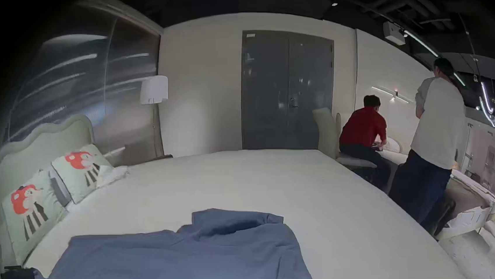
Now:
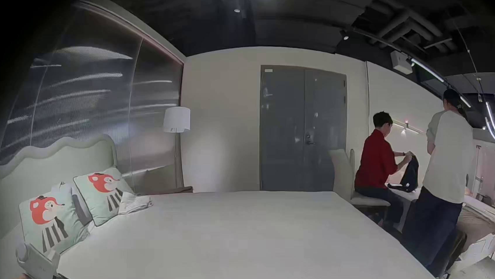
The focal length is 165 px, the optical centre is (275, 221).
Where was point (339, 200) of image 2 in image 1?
[325, 158]
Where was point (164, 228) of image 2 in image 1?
[140, 191]
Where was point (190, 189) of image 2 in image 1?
[169, 156]
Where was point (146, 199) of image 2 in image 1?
[123, 169]
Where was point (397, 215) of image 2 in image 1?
[385, 177]
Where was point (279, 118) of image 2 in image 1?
[262, 82]
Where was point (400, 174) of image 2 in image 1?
[388, 141]
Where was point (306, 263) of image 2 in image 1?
[286, 208]
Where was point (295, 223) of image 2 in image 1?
[276, 175]
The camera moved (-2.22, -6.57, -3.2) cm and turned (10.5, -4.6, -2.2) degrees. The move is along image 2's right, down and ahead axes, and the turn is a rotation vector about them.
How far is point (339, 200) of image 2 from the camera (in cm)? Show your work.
Match in image 1: (325, 158)
Lens distortion: small
Without the rotation = (325, 158) rotated by (-10.5, 4.6, 2.2) degrees = (339, 192)
Shift in y = 192 − 200 = -8 px, too small to triangulate
Depth ≈ 97.0 cm
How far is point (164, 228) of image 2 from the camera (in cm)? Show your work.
Match in image 1: (140, 191)
Lens distortion: too large to triangulate
Depth ≈ 58.1 cm
